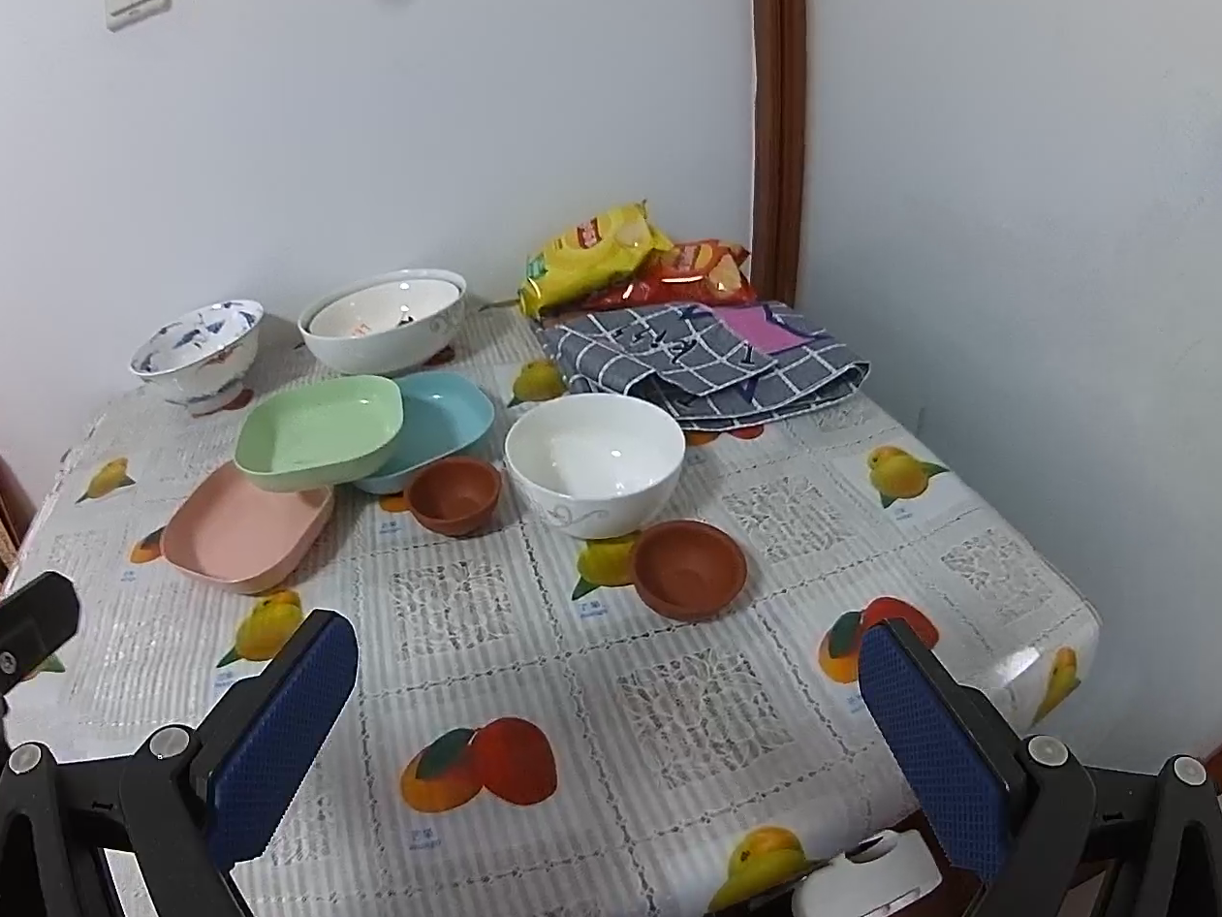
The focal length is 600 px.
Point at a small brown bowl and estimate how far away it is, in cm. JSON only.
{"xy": [689, 568], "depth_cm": 37.8}
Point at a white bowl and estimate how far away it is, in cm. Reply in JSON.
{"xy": [597, 458], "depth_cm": 45.0}
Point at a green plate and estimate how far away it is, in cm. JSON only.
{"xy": [323, 432], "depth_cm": 47.4}
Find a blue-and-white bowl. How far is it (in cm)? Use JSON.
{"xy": [188, 341], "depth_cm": 61.4}
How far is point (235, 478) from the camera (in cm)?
45.0
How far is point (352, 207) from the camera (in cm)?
64.5
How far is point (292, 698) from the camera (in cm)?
8.0
